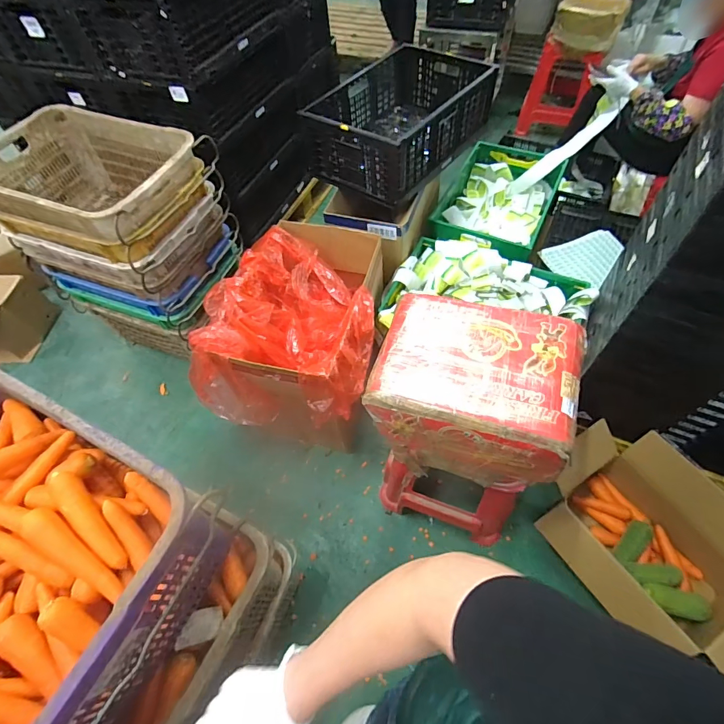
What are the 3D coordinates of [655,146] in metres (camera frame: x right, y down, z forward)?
(1.126, -0.828, 1.529)

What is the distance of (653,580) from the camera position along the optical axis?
3.345 feet

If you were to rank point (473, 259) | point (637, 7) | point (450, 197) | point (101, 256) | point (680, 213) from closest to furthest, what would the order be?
1. point (680, 213)
2. point (101, 256)
3. point (473, 259)
4. point (450, 197)
5. point (637, 7)

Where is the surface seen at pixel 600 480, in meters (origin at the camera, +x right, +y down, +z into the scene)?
(0.731, 0.365, 1.225)

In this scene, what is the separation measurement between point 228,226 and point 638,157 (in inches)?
63.85

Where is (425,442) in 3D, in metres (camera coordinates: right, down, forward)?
(0.139, 0.175, 0.867)

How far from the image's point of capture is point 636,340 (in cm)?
89.3

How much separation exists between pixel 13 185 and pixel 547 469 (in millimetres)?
1736

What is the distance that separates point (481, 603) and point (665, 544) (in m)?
1.189

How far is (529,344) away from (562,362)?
0.070m

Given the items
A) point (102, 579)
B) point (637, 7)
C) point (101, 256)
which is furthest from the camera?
point (637, 7)

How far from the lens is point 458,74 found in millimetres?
1374

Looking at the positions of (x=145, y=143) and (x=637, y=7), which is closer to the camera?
(x=145, y=143)

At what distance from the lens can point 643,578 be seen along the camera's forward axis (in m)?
1.027

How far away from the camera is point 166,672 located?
66.1cm

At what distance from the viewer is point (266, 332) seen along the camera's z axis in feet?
3.778

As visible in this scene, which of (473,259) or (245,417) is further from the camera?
(473,259)

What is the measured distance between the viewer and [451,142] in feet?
4.334

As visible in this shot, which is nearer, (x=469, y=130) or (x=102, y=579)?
(x=102, y=579)

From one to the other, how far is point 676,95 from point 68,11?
192.0 cm

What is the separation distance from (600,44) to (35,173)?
2.312m

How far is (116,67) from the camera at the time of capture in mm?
1276

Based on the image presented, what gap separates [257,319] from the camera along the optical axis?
3.722 ft
